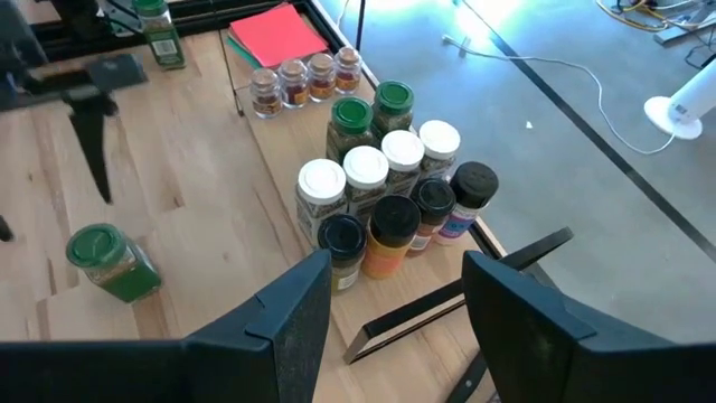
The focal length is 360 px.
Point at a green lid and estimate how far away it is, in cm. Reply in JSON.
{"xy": [351, 113], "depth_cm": 38.7}
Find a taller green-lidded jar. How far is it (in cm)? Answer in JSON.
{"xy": [103, 252], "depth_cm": 32.4}
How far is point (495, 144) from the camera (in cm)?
169.7
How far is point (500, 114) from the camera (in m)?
1.810
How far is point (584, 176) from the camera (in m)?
1.659
